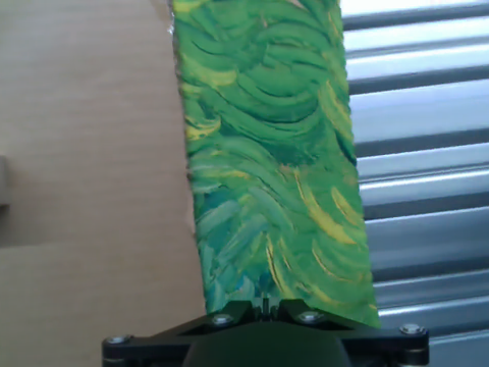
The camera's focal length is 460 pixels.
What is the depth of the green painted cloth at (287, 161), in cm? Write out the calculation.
Physical span ≈ 10.4 cm
Edge pixels: (187, 174), (354, 153)
Span in the image = √((354 − 187)² + (174 − 153)²) = 168 px
Depth = focal length × physical span / span in the image = 460 × 10.4 / 168 = 28.5 cm
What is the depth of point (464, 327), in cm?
29.1
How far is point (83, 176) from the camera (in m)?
0.27
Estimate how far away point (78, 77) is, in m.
0.27
